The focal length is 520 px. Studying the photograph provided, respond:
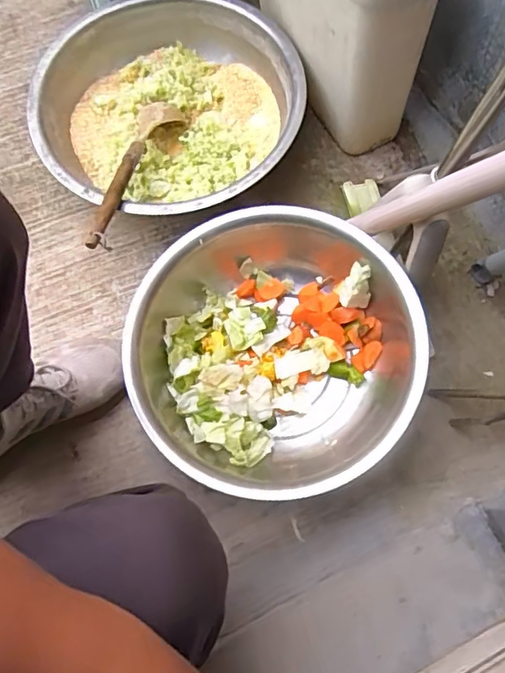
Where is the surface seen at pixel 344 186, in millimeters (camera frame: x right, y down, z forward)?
(143, -232, 780)

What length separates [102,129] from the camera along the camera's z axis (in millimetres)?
801

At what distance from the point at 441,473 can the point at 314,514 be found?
166mm

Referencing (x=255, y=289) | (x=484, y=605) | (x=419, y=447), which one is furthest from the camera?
(x=255, y=289)

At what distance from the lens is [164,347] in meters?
0.689

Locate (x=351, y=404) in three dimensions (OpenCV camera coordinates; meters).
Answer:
(0.133, 0.088, 0.688)

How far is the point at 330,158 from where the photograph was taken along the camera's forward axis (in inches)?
31.60

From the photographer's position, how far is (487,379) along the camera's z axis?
0.687 meters

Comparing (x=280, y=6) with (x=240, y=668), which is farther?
(x=280, y=6)

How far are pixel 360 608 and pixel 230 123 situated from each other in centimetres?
67.8

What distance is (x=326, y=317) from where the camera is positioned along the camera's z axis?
0.701 metres

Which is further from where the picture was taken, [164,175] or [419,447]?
[164,175]

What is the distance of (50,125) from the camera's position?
0.753 m

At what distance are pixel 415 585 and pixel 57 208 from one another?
2.337 ft

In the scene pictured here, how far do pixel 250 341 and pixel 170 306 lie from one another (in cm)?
12.9

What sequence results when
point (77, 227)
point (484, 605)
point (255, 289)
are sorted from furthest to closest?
point (77, 227), point (255, 289), point (484, 605)

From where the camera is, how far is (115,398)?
709 mm

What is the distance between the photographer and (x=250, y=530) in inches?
25.84

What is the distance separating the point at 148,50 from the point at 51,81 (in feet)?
0.538

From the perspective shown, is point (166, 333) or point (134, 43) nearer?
point (166, 333)

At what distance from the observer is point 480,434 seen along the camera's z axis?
66.6cm

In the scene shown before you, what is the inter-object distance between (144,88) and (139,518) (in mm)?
668

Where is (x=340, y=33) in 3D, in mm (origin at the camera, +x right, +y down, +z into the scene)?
(109, -374, 614)
